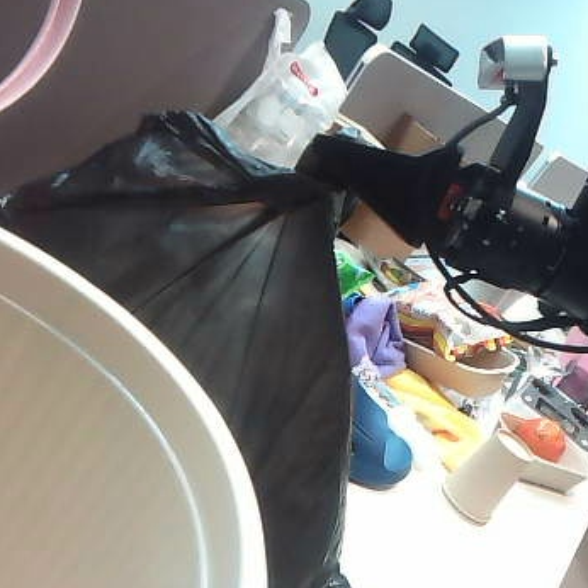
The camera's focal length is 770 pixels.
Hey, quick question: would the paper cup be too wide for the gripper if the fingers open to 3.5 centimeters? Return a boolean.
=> True
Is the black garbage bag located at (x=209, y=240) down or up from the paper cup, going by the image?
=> up
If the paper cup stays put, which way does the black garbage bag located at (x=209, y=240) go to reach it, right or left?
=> right
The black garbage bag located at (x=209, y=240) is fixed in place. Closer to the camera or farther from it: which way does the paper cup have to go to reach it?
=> closer
